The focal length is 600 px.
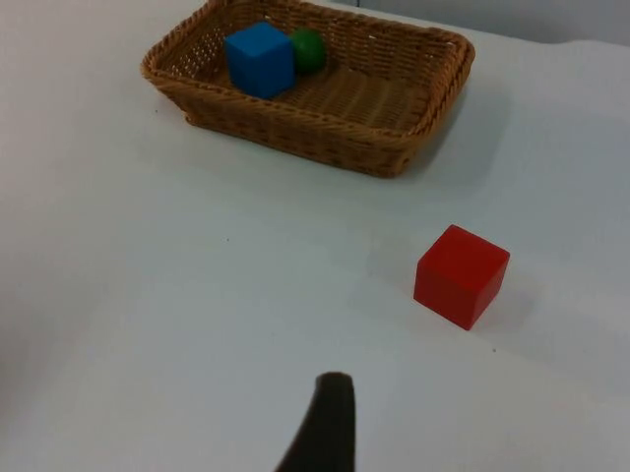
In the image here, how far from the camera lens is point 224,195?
0.560 meters

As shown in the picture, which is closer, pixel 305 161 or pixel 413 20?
pixel 305 161

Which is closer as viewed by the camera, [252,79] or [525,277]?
[525,277]

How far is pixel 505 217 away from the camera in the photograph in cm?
52.8

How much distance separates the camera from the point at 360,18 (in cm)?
63.0

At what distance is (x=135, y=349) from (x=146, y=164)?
21.2 cm

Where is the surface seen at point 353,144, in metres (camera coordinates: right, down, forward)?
(0.035, -0.096, 0.523)

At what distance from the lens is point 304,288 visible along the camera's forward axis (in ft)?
1.599

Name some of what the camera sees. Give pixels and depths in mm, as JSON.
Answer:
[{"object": "red cube", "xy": [462, 276], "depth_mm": 427}, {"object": "basket", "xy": [325, 138], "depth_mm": 536}]

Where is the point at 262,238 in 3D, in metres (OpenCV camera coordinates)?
(-0.045, -0.013, 0.524)

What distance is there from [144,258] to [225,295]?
85mm

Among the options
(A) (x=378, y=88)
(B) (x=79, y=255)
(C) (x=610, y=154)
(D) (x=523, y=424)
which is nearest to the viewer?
(D) (x=523, y=424)

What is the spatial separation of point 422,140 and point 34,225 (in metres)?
0.350

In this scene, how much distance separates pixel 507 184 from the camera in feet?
1.819

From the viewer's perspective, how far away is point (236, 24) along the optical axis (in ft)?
2.246

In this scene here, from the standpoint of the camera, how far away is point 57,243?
0.528m

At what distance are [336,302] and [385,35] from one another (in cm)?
31.1

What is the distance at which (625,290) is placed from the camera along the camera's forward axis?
1.553 feet
